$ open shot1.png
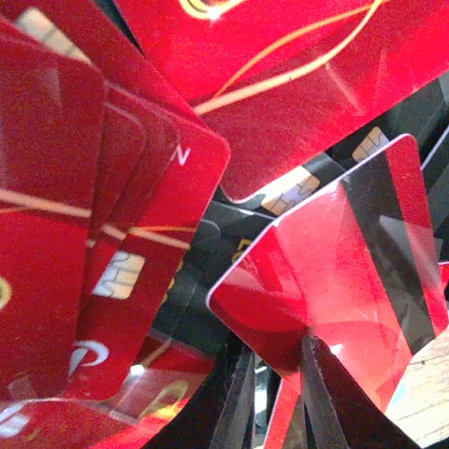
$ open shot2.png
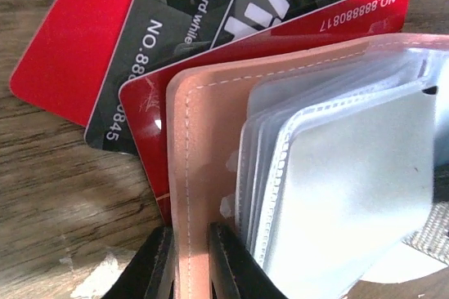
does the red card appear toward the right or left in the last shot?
left
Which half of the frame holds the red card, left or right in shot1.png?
left
